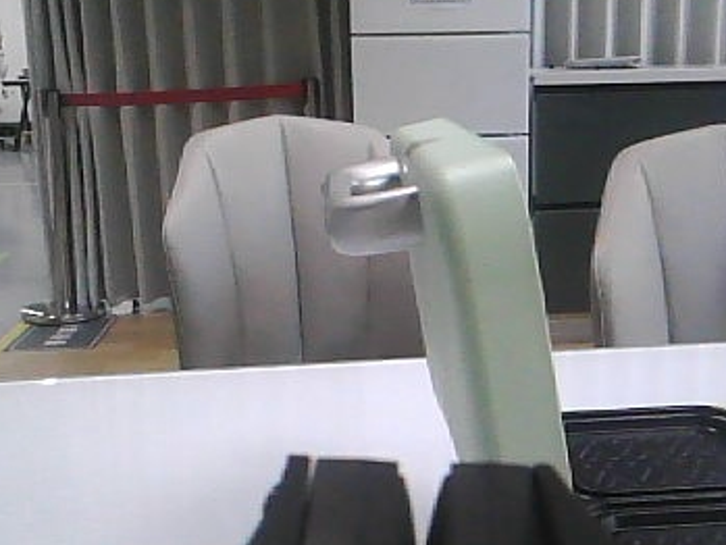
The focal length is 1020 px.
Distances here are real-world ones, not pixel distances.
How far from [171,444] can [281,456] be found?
0.293 feet

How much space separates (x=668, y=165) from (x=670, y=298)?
0.19 m

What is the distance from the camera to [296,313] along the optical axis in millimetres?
1785

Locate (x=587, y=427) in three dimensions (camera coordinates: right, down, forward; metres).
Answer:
(0.136, 0.094, 0.607)

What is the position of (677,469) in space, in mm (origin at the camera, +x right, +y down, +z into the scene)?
(169, 106, 539)

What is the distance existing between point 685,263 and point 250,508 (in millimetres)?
924

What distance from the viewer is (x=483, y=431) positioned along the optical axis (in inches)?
13.84

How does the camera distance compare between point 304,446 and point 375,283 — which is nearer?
point 304,446

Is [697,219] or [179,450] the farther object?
[697,219]

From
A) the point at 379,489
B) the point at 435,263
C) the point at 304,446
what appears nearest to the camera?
the point at 379,489

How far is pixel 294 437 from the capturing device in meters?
0.76

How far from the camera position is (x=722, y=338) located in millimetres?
1405

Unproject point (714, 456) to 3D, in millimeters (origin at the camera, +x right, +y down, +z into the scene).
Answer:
(193, 101, 548)

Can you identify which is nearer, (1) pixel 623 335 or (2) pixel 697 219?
(1) pixel 623 335

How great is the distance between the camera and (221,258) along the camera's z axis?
1683mm

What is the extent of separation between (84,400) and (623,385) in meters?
0.44

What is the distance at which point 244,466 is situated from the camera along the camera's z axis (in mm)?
709

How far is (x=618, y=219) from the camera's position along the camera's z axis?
135.3 centimetres

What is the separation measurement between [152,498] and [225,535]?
0.08 m

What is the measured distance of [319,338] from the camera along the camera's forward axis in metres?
1.80

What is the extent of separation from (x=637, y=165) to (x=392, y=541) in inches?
53.92

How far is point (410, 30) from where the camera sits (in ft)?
10.61

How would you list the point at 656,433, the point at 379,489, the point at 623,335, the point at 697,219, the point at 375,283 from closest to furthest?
the point at 379,489, the point at 656,433, the point at 623,335, the point at 697,219, the point at 375,283
